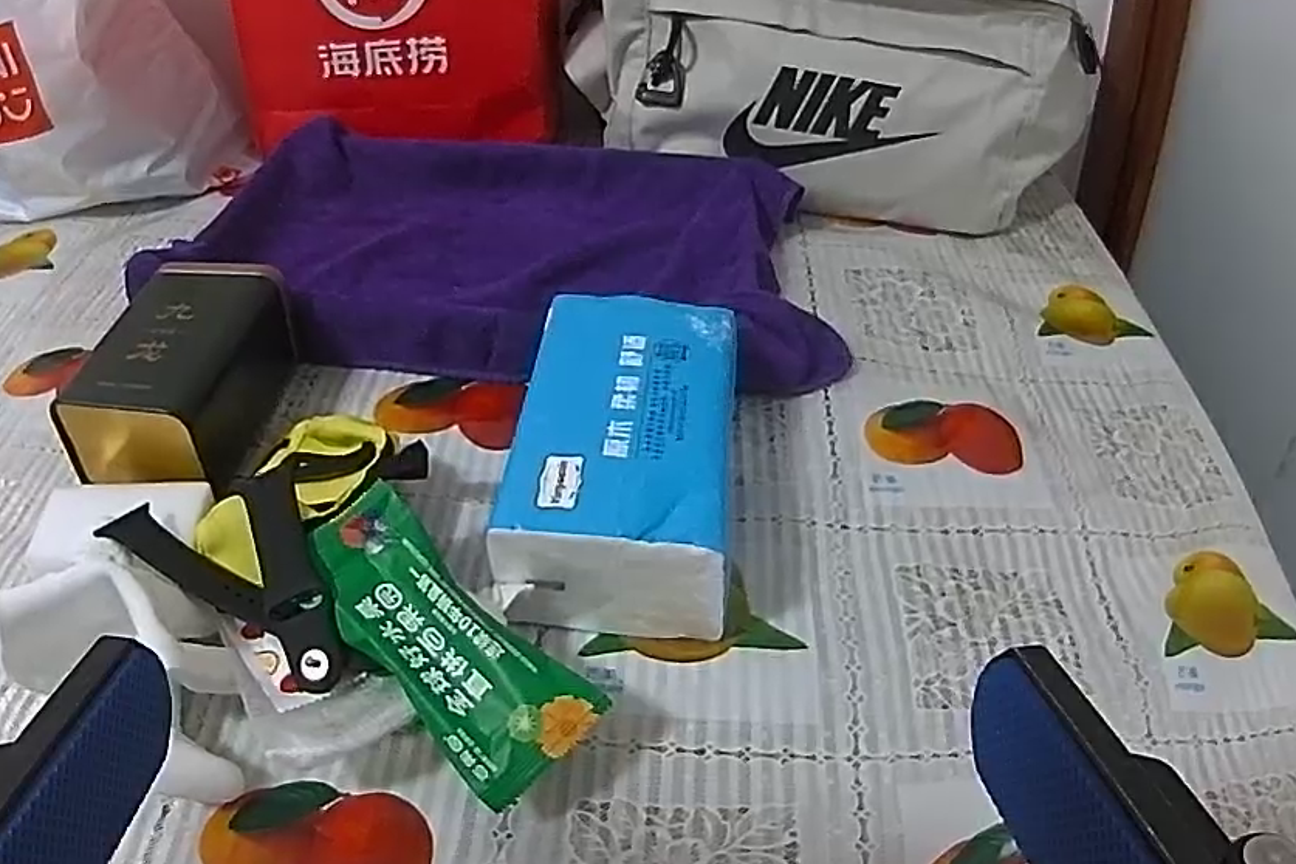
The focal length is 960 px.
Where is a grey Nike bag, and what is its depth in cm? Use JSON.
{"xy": [909, 87], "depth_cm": 58.1}
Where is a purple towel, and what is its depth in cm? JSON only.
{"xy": [418, 254], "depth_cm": 59.3}
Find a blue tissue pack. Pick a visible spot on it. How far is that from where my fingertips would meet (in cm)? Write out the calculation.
Where the fingertips would meet: pixel (581, 637), depth: about 12.9 cm
Blue tissue pack: pixel (609, 513), depth: about 34.4 cm
Ahead = object depth - fingertip depth = 34.4 - 12.9 = 21.5 cm
Right of the fingertips: about 1.2 cm
Down from the fingertips: about 1.4 cm
Total distance = sqrt(ahead^2 + right^2 + down^2) = sqrt(21.5^2 + 1.2^2 + 1.4^2) = 21.6 cm
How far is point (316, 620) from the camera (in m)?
0.322
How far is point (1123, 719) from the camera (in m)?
0.314
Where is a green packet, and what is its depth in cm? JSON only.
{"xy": [488, 694], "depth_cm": 30.5}
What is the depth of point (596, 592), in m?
0.355
